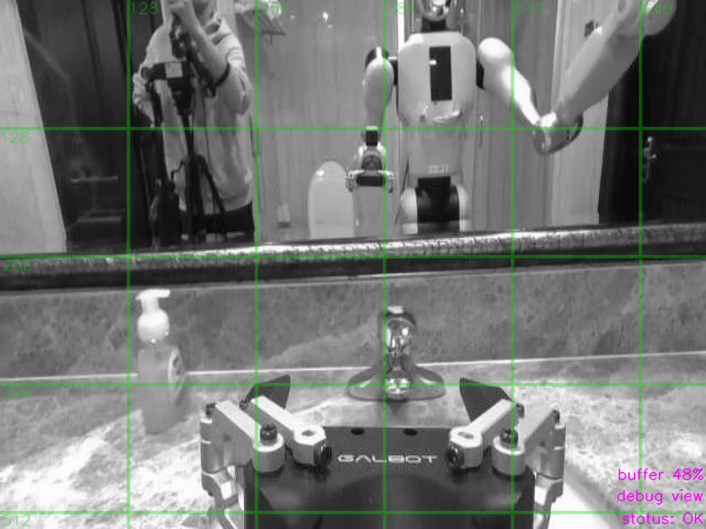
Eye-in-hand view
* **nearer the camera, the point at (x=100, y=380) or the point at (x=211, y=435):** the point at (x=211, y=435)
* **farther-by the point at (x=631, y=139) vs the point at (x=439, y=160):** 68.1 centimeters
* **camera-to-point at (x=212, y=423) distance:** 13.9 centimeters
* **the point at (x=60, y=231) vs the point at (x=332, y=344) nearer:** the point at (x=332, y=344)
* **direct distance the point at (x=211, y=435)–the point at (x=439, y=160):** 75.3 centimeters
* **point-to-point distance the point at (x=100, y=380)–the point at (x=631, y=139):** 189.9 centimeters
